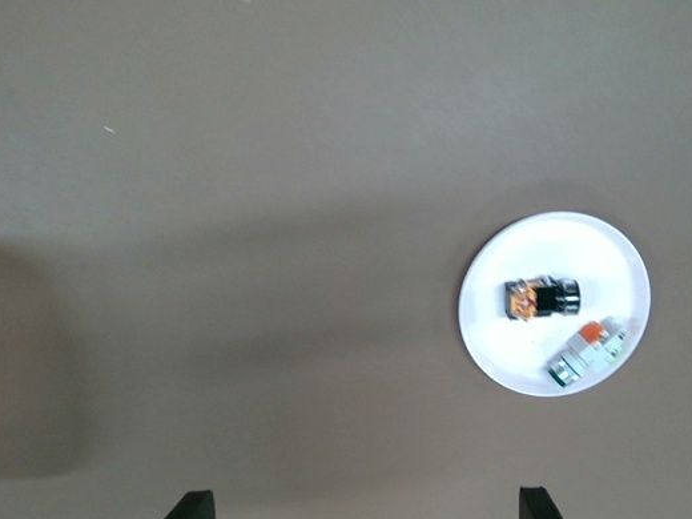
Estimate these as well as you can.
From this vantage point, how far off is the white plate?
Roughly 494 mm.
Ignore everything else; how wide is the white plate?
Roughly 186 mm.
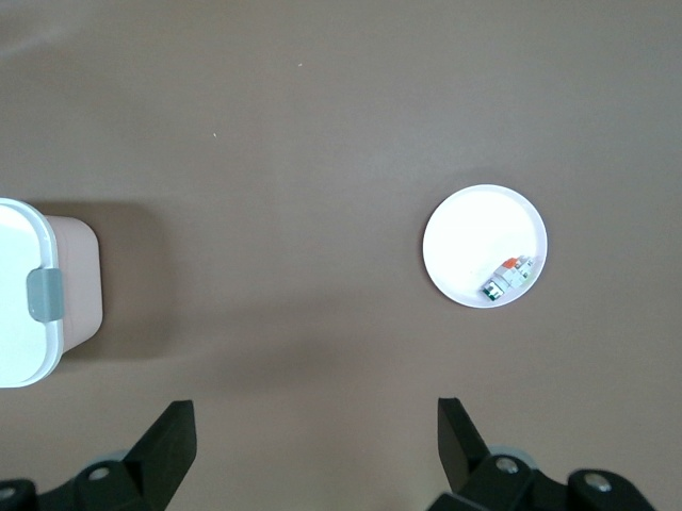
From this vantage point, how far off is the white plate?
Roughly 625 mm.
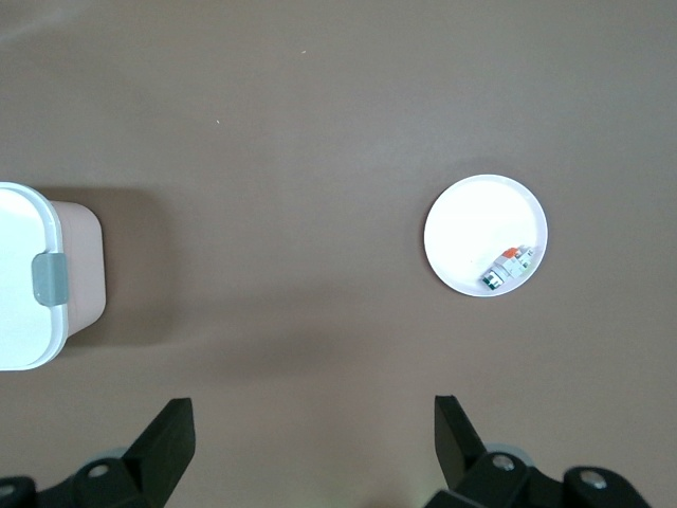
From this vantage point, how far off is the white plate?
Roughly 625 mm.
